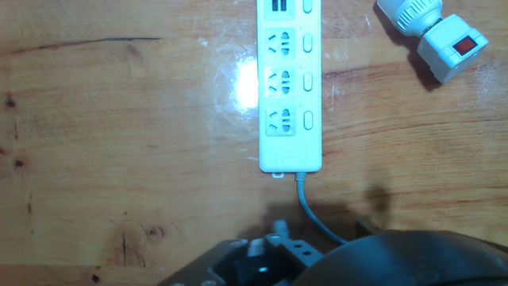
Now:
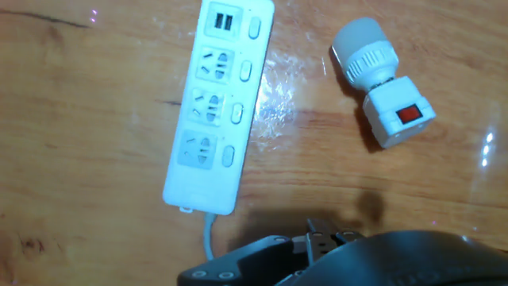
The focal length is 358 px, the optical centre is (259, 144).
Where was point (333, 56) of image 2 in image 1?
[380, 12]
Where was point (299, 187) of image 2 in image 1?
[371, 136]
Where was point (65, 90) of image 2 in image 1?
[153, 96]
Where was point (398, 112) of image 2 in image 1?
[454, 46]
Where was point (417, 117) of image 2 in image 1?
[473, 47]
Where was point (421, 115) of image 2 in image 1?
[475, 44]
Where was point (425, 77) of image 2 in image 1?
[463, 13]
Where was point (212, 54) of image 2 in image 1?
[275, 35]
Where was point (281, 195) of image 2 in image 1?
[356, 147]
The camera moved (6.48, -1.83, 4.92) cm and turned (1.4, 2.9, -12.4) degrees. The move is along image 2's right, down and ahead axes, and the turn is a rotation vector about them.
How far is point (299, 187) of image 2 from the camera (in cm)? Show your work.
Match in image 1: (371, 136)
Lens distortion: small
With the camera's turn undone = (371, 136) rotated by (-1.4, -2.9, 12.4) degrees = (350, 167)
Disparity in x = 350 - 299 = 51 px
Pixels from centre = 350 - 259 = 91 px
Depth = (focal length * move right - pixels from centre * move ahead) / disparity = (358 * 6.48 - 91 * 4.92) / 51 = (2319.84 - 447.72) / 51 = 1872.12 / 51 = 36.7 cm
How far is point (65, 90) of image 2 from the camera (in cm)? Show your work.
Match in image 1: (153, 96)
Lens distortion: small
With the camera's turn undone = (153, 96) rotated by (-1.4, -2.9, 12.4) degrees = (146, 80)
Disparity in x = 146 - 65 = 81 px
Pixels from centre = 146 - 259 = -113 px
Depth = (focal length * move right - pixels from centre * move ahead) / disparity = (358 * 6.48 - (-113) * 4.92) / 81 = (2319.84 - (-555.96)) / 81 = 2875.8 / 81 = 35.5 cm
